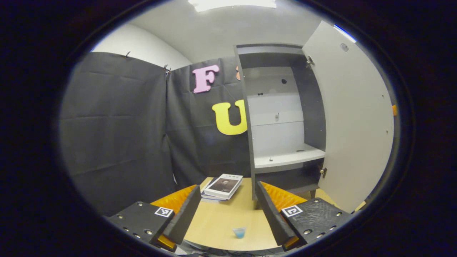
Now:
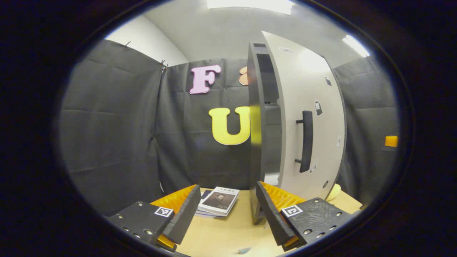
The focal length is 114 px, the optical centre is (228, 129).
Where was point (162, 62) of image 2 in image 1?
[165, 67]
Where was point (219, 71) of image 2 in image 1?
[218, 70]
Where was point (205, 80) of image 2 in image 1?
[206, 80]
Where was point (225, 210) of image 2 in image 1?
[227, 192]
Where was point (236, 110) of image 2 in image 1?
[236, 103]
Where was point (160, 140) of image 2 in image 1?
[172, 136]
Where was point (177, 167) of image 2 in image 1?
[188, 159]
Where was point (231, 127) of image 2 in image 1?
[233, 119]
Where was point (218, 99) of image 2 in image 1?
[219, 95]
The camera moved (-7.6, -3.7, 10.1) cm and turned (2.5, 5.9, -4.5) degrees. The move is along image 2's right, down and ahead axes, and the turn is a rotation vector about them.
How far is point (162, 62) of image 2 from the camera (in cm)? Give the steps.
In image 1: (165, 67)
Lens distortion: too large to triangulate
Depth ≈ 91.7 cm
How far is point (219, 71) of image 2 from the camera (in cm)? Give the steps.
In image 1: (218, 70)
Lens distortion: too large to triangulate
Depth ≈ 92.2 cm
